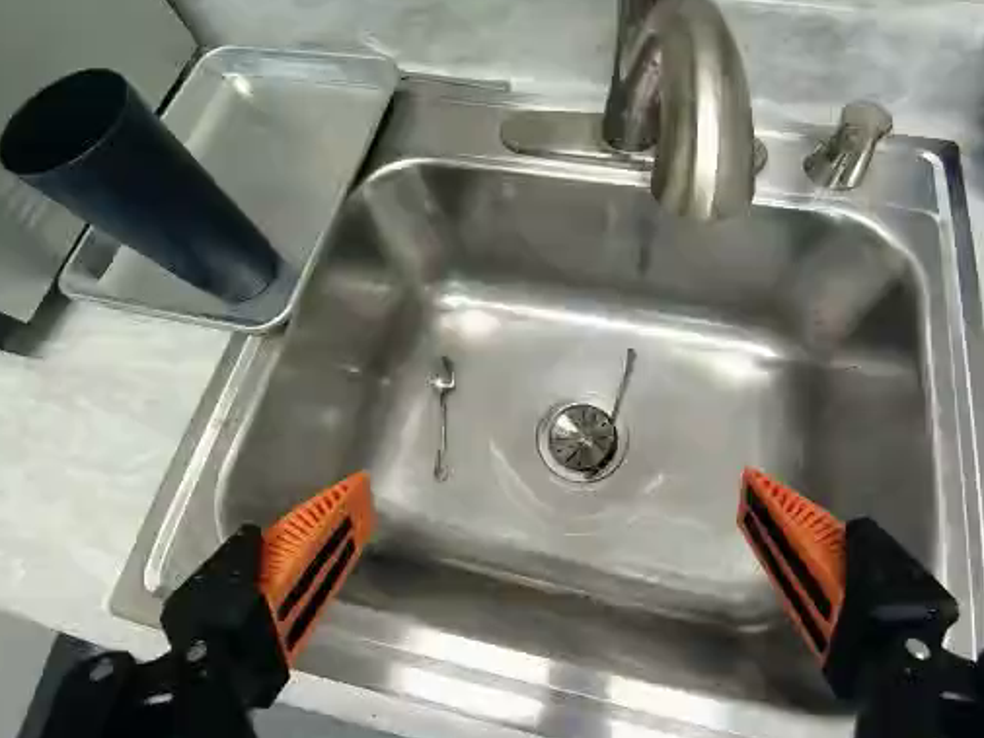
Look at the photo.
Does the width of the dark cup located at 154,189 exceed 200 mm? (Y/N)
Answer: N.
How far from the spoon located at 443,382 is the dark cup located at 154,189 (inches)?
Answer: It's about 13.5 in.
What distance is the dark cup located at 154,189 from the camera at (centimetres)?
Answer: 29.8 cm or so.
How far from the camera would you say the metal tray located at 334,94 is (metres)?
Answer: The camera is 0.504 m from the metal tray located at 334,94.
